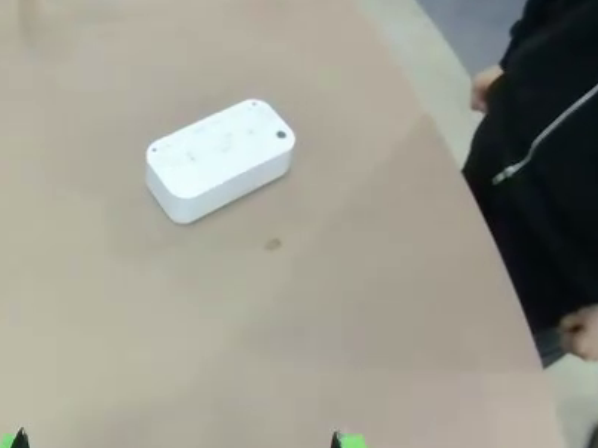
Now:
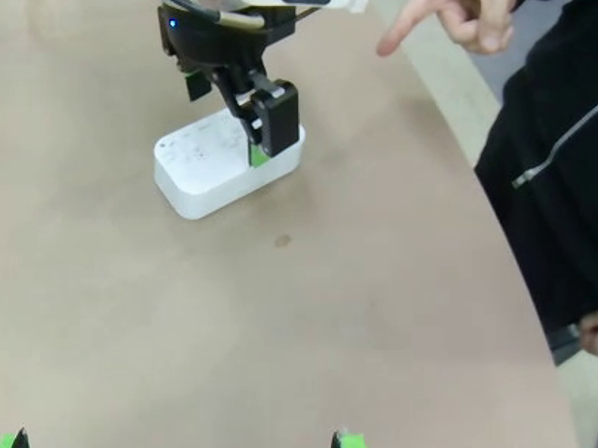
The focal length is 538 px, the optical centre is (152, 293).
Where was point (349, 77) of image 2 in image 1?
[340, 82]
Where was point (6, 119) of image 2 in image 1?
[0, 122]
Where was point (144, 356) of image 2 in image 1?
[137, 358]
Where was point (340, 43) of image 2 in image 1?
[331, 48]
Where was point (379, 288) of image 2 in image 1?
[368, 291]
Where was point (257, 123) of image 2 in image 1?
moved
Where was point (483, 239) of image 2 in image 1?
[471, 242]
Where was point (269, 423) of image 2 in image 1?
[260, 424]
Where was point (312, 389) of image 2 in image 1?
[303, 390]
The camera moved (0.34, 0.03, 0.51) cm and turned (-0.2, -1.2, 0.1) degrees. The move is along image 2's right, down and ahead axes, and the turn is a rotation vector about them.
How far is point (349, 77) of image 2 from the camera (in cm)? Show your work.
In image 1: (340, 82)
Lens distortion: too large to triangulate
Estimated depth ≈ 55.0 cm
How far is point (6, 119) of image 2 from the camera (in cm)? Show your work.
In image 1: (0, 122)
Lens distortion: too large to triangulate
Estimated depth ≈ 54.7 cm
